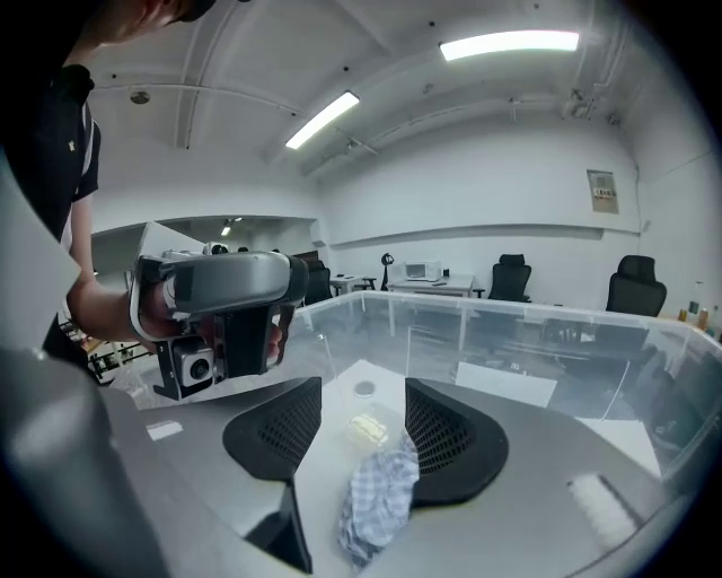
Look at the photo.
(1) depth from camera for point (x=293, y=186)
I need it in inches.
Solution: Around 124.2 inches
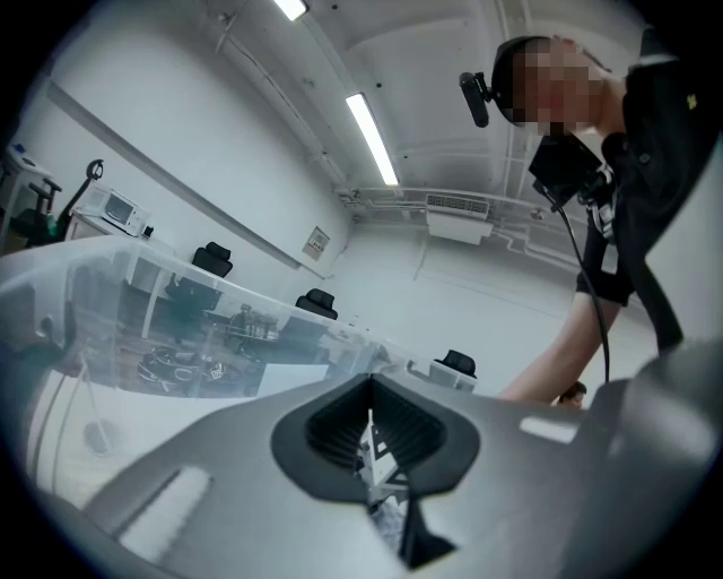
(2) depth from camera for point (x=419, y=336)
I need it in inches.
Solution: Around 99.0 inches
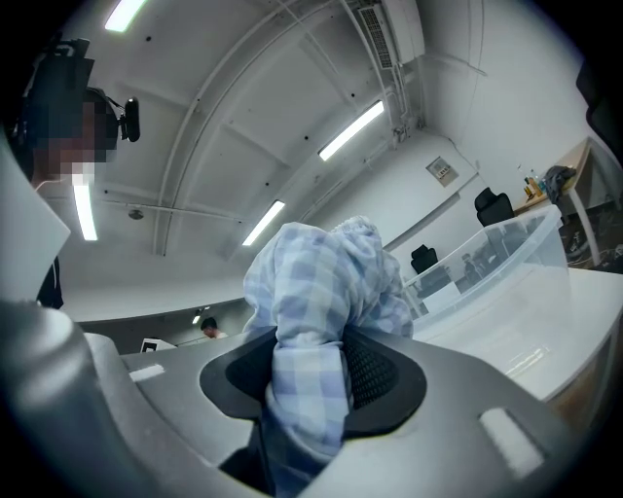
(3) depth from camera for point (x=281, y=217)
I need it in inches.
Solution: Around 135.3 inches
